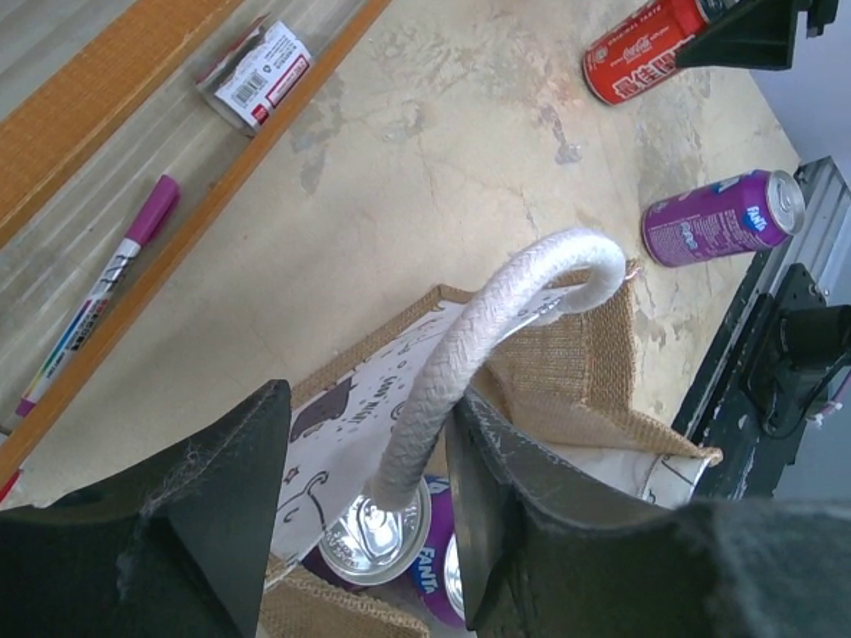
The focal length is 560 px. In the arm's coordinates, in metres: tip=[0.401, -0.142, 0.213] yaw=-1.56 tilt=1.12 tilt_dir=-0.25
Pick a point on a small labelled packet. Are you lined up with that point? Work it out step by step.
Small labelled packet: pixel (252, 78)
Spot straight below the gripper: (367, 391)
Offset right in the picture: about -0.001 m
Offset up in the picture: about 0.194 m
Picture right, in the arm's axes = (cos(yaw), sin(yaw)) = (cos(-1.56), sin(-1.56)) = (0.011, -1.000)
Picture up, in the arm's axes = (-sin(yaw), cos(yaw)) = (1.000, 0.011)
Move = offset right * picture right + offset up * picture up = -0.001 * (0.011, -1.000) + 0.194 * (1.000, 0.011) = (0.194, 0.003) m
New position = tip + move = (0.401, -0.142) + (0.194, 0.003) = (0.595, -0.139) m
Length of the move = sqrt(0.194^2 + 0.003^2) = 0.194 m
Lined up (within 0.02 m)? 0.194 >= 0.02, so no
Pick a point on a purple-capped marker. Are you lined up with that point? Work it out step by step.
Purple-capped marker: pixel (158, 206)
Spot straight below the gripper: (367, 391)
Offset right in the picture: about -0.044 m
Offset up in the picture: about 0.108 m
Picture right, in the arm's axes = (cos(yaw), sin(yaw)) = (cos(-1.56), sin(-1.56)) = (0.011, -1.000)
Picture up, in the arm's axes = (-sin(yaw), cos(yaw)) = (1.000, 0.011)
Move = offset right * picture right + offset up * picture up = -0.044 * (0.011, -1.000) + 0.108 * (1.000, 0.011) = (0.108, 0.045) m
New position = tip + move = (0.401, -0.142) + (0.108, 0.045) = (0.509, -0.097) m
Length of the move = sqrt(0.108^2 + 0.045^2) = 0.117 m
Lined up (within 0.02 m)? 0.117 >= 0.02, so no
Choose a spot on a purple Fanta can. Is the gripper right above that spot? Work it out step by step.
Purple Fanta can: pixel (746, 213)
Spot straight below the gripper: (367, 391)
Offset right in the picture: about 0.374 m
Offset up in the picture: about 0.153 m
Picture right, in the arm's axes = (cos(yaw), sin(yaw)) = (cos(-1.56), sin(-1.56)) = (0.011, -1.000)
Picture up, in the arm's axes = (-sin(yaw), cos(yaw)) = (1.000, 0.011)
Move = offset right * picture right + offset up * picture up = 0.374 * (0.011, -1.000) + 0.153 * (1.000, 0.011) = (0.157, -0.372) m
New position = tip + move = (0.401, -0.142) + (0.157, -0.372) = (0.558, -0.514) m
Length of the move = sqrt(0.157^2 + (-0.372)^2) = 0.404 m
Lined up (within 0.02 m)? 0.404 >= 0.02, so no
